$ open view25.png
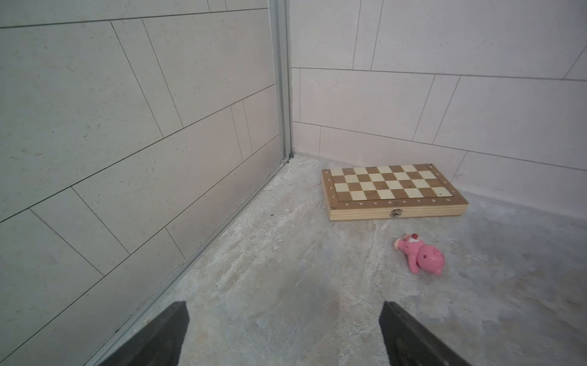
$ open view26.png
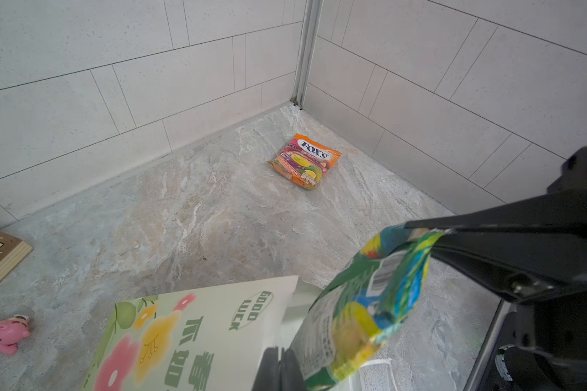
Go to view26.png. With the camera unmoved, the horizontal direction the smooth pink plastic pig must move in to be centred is right.
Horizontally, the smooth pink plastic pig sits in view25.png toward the right.
